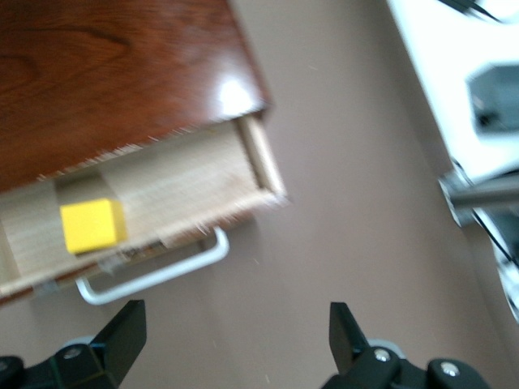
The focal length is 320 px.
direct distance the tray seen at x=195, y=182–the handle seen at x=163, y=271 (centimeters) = 18.5
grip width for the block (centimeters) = 6.3
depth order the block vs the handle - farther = handle
